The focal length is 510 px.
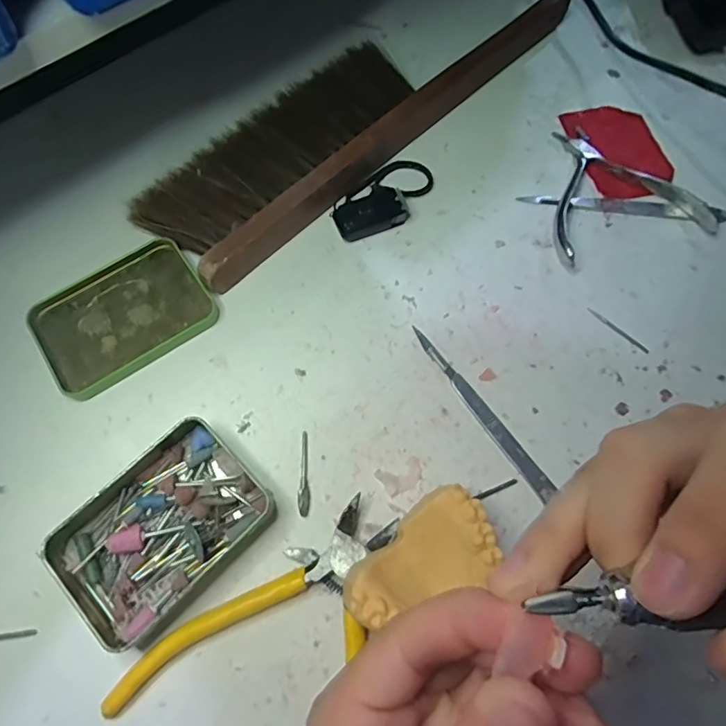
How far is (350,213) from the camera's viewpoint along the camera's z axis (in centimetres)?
32.5

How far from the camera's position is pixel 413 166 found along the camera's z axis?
1.158 ft

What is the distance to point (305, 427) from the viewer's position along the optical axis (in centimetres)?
28.7

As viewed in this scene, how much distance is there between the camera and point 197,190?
12.27 inches

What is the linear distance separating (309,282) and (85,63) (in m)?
0.26

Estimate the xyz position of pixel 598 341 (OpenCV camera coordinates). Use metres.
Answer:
(0.141, -0.014, 0.317)

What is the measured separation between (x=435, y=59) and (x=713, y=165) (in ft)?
0.71

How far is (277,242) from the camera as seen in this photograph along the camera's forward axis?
31.2 cm

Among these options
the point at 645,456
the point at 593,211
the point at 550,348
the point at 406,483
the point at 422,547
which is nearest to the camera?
the point at 645,456

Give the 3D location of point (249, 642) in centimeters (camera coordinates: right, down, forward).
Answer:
(-5.5, 13.4, 25.0)

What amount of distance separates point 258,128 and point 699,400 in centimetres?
32.5

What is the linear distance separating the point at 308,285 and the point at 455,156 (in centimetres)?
14.6

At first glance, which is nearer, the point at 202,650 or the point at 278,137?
the point at 202,650

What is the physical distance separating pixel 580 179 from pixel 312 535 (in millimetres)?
292

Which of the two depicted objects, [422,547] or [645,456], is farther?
[422,547]

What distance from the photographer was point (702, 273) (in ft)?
1.10

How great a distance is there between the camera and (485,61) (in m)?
0.37

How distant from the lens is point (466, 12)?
0.43 metres

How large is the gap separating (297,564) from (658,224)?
31.6 cm

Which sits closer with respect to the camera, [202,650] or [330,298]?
[202,650]

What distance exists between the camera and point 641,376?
30.9 centimetres

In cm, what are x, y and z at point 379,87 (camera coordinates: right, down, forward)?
(1.1, -19.8, 35.8)

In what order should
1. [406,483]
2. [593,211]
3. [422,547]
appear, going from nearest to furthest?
[422,547] < [406,483] < [593,211]
